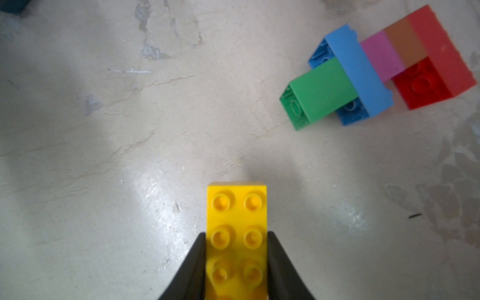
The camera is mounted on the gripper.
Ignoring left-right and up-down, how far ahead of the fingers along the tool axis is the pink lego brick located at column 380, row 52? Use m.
0.075m.
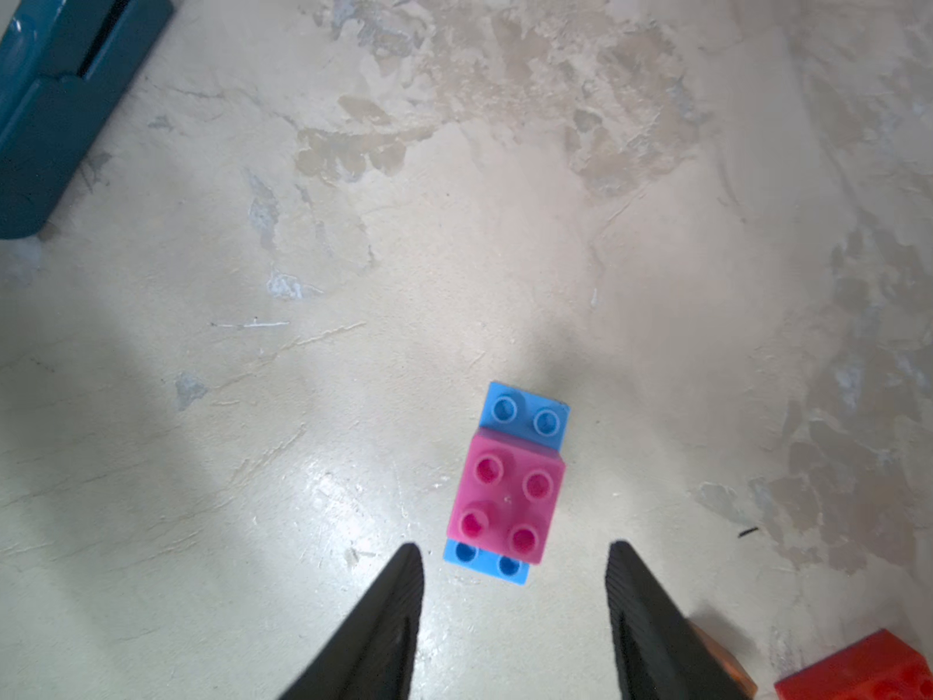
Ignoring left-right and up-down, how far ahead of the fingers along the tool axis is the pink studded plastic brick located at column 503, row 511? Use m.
0.029m.
